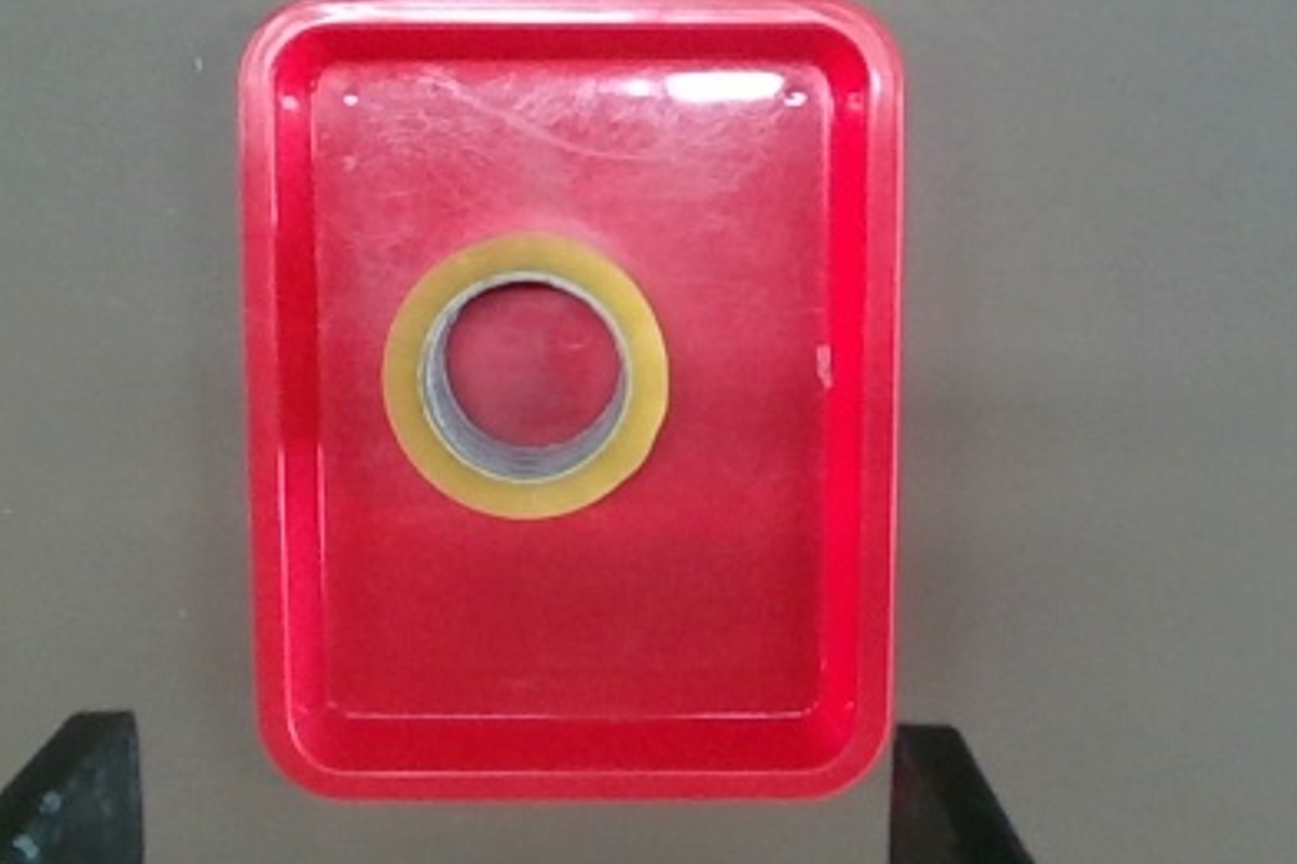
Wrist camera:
[request] Between the tape seen at (481,471) and the red tray seen at (643,620), which one has the shorter length in reality?
A: the tape
B: the red tray
[reply] A
[request] Which direction on screen, down or up, brings the red tray seen at (643,620) to the tape seen at (481,471)?
A: down
B: up
[reply] B
